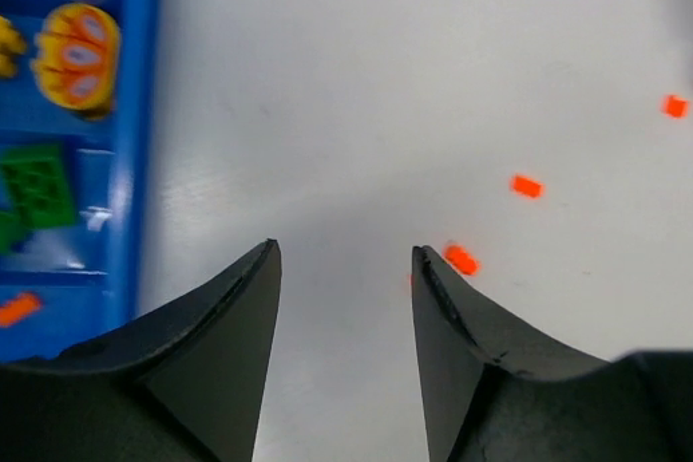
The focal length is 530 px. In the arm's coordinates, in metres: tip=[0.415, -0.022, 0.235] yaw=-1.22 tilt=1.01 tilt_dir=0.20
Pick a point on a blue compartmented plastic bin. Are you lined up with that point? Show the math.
Blue compartmented plastic bin: pixel (79, 268)
Where the gripper would land if lowered straight down: (280, 252)
Gap right in the picture ≈ -0.126 m
Gap up in the picture ≈ -0.012 m
Picture right, in the arm's axes = (cos(yaw), sin(yaw)) = (cos(-1.22), sin(-1.22)) = (0.344, -0.939)
Picture up, in the arm's axes = (-sin(yaw), cos(yaw)) = (0.939, 0.344)
Move = gap right × picture right + gap up × picture up = -0.126 × (0.344, -0.939) + (-0.012) × (0.939, 0.344) = (-0.055, 0.114) m
New position = tip + move = (0.415, -0.022) + (-0.055, 0.114) = (0.360, 0.092) m
Distance to move = √((-0.055)² + 0.114²) = 0.127 m
Lined up (within 0.02 m)? 0.127 ≥ 0.02, so no
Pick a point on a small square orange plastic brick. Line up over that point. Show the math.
Small square orange plastic brick: pixel (674, 105)
Where the gripper would land if lowered straight down: (280, 252)
Gap right in the picture ≈ 0.347 m
Gap up in the picture ≈ 0.137 m
Picture right, in the arm's axes = (cos(yaw), sin(yaw)) = (cos(-1.22), sin(-1.22)) = (0.344, -0.939)
Picture up, in the arm's axes = (-sin(yaw), cos(yaw)) = (0.939, 0.344)
Move = gap right × picture right + gap up × picture up = 0.347 × (0.344, -0.939) + 0.137 × (0.939, 0.344) = (0.248, -0.279) m
New position = tip + move = (0.415, -0.022) + (0.248, -0.279) = (0.663, -0.301) m
Distance to move = √(0.248² + (-0.279)²) = 0.373 m
Lined up before moving (within 0.02 m)? 0.373 ≥ 0.02, so no
